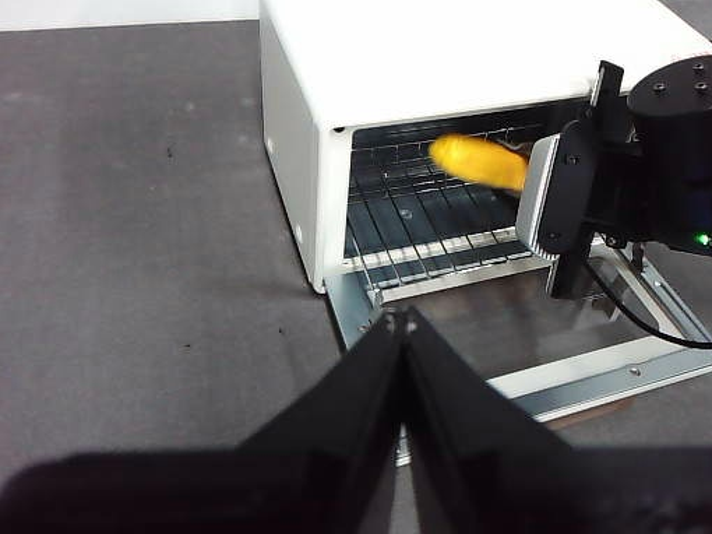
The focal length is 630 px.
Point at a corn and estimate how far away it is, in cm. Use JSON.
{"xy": [478, 160], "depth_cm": 44.7}
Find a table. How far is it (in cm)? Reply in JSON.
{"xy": [112, 214], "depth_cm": 59.0}
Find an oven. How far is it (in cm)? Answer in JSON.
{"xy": [405, 46], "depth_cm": 47.8}
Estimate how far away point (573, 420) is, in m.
0.489
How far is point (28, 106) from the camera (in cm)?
68.9
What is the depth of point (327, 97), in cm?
42.1
